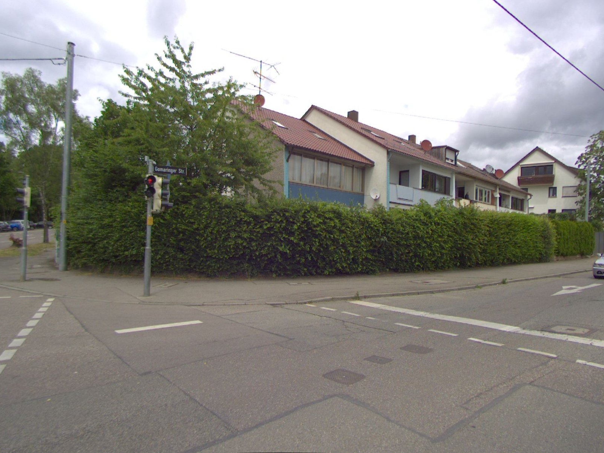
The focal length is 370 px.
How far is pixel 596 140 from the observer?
4426cm

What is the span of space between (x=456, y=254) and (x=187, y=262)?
1297 centimetres

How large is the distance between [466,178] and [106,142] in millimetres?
28236

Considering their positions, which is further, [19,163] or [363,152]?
[19,163]

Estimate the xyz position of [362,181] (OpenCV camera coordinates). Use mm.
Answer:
(3802, -2740, 23658)

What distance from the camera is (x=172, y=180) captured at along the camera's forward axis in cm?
1271

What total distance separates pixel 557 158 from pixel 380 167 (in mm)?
37308

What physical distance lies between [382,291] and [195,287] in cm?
530

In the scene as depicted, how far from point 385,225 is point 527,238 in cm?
1127

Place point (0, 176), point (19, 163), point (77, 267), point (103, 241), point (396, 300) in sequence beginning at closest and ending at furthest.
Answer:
point (396, 300), point (103, 241), point (77, 267), point (19, 163), point (0, 176)

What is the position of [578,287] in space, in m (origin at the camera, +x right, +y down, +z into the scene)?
(8.57, 1.83, 12.02)

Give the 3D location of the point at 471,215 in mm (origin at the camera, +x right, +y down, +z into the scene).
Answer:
(7907, -496, 17856)

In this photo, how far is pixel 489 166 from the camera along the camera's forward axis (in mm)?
36876

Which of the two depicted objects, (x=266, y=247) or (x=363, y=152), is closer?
(x=266, y=247)

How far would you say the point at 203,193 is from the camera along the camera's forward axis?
41.8 feet

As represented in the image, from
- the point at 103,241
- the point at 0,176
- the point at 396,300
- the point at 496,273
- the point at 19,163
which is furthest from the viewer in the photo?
the point at 0,176

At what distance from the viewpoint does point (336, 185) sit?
2189 centimetres

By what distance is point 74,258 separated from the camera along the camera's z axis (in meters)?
15.0

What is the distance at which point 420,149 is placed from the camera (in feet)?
99.4

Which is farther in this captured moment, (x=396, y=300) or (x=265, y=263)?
(x=265, y=263)

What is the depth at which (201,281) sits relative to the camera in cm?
1185

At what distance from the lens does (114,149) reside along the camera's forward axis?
13.2m

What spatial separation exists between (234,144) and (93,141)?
21.1ft
